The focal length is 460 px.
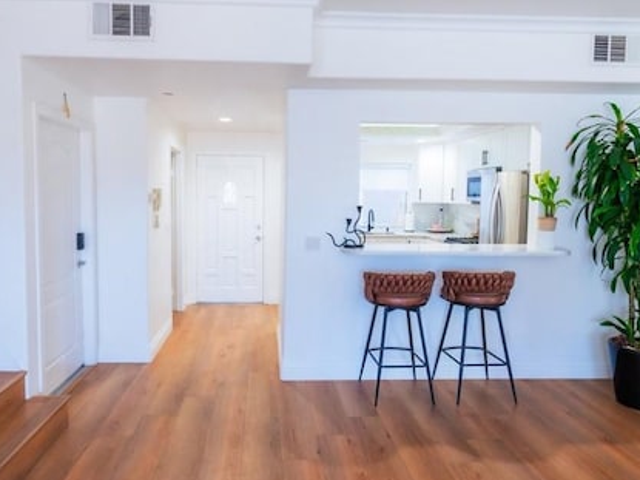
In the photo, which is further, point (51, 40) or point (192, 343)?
point (192, 343)

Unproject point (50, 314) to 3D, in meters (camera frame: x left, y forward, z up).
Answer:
(1.91, 3.14, -0.52)

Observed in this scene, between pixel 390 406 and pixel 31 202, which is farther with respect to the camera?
pixel 390 406

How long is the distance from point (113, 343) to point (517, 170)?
175 inches

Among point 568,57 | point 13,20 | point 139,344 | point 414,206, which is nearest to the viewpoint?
point 13,20

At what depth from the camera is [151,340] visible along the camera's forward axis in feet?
13.4

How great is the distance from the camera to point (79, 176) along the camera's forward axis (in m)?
3.58

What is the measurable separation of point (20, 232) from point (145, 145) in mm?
1419

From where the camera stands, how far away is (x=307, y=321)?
12.2 feet

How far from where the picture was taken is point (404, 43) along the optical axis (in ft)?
10.5

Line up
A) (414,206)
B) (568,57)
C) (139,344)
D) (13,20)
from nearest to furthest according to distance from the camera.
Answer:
(13,20), (568,57), (139,344), (414,206)

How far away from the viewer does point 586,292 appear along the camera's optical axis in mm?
3928

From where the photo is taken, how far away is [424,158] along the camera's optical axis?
7327mm

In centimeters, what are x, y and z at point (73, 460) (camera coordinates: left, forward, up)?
(135, 244, -120)

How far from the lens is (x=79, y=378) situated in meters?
3.54

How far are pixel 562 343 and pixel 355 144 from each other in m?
2.33

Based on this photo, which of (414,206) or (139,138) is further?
(414,206)

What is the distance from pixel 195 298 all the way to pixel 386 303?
11.9 ft

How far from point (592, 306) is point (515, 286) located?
2.17 ft

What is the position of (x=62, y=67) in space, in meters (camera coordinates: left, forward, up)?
(1.67, 2.84, 1.12)

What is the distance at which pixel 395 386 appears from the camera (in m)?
3.68

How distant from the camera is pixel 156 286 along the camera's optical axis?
14.1 ft

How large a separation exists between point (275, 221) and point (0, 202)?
152 inches
